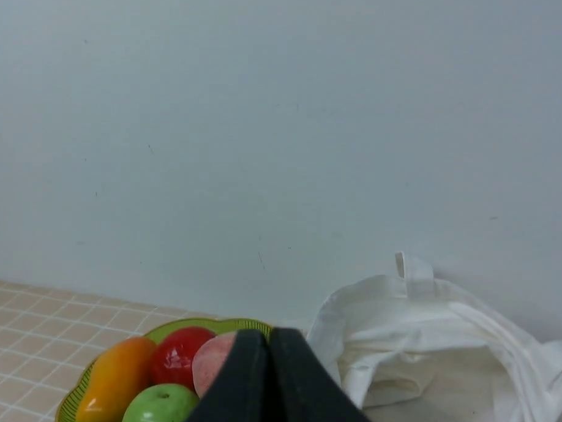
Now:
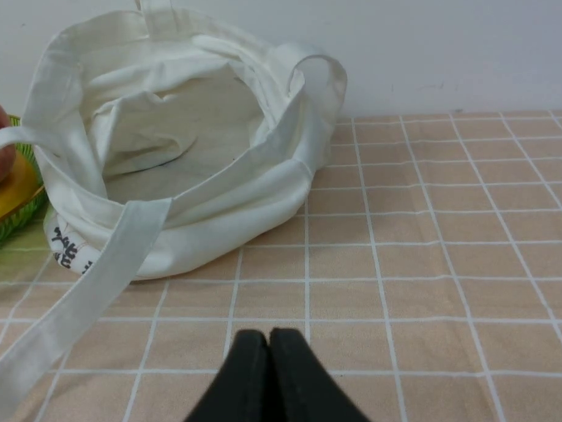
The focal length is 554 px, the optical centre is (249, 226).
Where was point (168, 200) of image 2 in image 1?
out of view
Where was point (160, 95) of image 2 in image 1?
[411, 354]
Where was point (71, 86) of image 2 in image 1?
[335, 342]
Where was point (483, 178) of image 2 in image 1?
out of view
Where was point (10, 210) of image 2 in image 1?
out of view
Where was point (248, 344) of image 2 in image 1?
on the gripper
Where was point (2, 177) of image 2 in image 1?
hidden
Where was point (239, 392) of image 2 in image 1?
on the gripper
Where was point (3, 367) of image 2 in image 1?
out of view
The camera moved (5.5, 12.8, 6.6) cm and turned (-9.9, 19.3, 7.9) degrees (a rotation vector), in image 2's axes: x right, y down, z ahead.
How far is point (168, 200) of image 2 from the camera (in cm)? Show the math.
Match in image 1: out of view, so can't triangulate
Estimated depth ≈ 34.7 cm
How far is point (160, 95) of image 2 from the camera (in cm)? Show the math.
Match in image 1: (411, 354)
Lens distortion: small
Corrected for the turn = (411, 354) rotated by (9.9, -19.3, -7.9) degrees = (227, 243)
Shift in y = 243 − 95 = 148 px
Pixels from centre = 243 − 226 = 17 px
Depth = (focal length × move down − pixels from centre × move ahead) ÷ shift = (554 × 12.8 − 17 × 6.6) ÷ 148 = (7091.2 − 112.2) ÷ 148 = 6979 ÷ 148 = 47.2 cm
